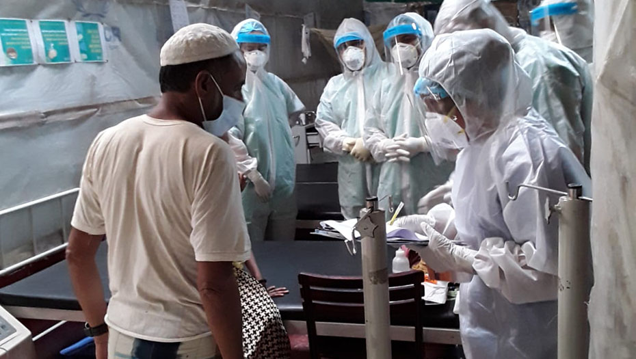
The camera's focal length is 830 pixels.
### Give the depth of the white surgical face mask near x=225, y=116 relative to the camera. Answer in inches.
About 77.5 in

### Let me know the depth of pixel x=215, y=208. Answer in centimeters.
About 176.6 cm

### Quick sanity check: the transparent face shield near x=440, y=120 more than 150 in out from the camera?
No

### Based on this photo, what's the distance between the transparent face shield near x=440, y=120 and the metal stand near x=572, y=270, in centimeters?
About 65.7 cm

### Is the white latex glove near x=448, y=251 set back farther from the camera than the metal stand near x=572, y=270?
Yes

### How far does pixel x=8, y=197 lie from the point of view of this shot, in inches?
About 112.3 in

